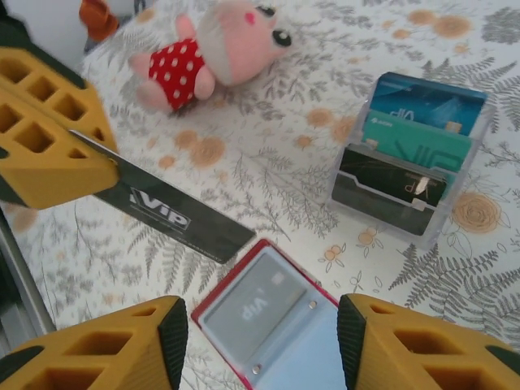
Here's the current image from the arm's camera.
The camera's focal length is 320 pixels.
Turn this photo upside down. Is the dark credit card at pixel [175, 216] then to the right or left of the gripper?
Right.

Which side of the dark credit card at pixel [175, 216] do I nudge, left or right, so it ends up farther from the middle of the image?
Right.

